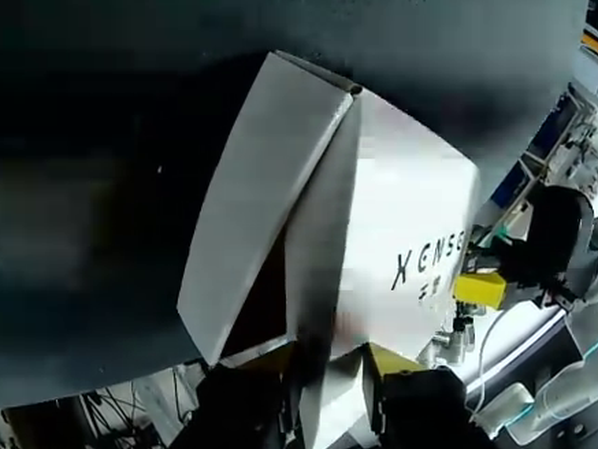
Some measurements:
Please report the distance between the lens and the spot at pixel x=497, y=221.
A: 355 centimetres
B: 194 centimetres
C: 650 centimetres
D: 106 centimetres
A: 355 centimetres
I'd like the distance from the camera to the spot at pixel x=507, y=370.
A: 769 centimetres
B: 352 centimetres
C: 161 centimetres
B: 352 centimetres
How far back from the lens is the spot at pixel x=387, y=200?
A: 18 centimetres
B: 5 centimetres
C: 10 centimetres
C: 10 centimetres
